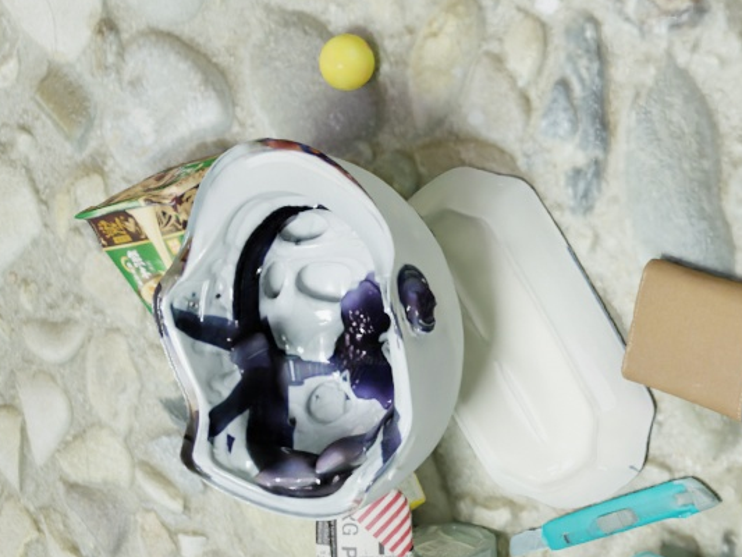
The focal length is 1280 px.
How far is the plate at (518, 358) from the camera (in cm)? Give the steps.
Edges: (434, 178), (602, 501)
Real size ≈ 26.5 cm
Apparent size = √((602 - 434)² + (501 - 178)²) = 364 px
Depth = focal length · real size / apparent size = 1280 · 26.5 / 364 = 93.2 cm
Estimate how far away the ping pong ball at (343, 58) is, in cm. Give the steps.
Edges: (317, 62), (377, 62)
Real size ≈ 4.4 cm
Apparent size = 377 - 317 = 60 px
Depth = focal length · real size / apparent size = 1280 · 4.4 / 60 = 93.9 cm
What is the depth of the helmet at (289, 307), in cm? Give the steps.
Edges: (301, 143), (301, 518)
Real size ≈ 26.5 cm
Apparent size = 518 - 143 = 375 px
Depth = focal length · real size / apparent size = 1280 · 26.5 / 375 = 90.5 cm
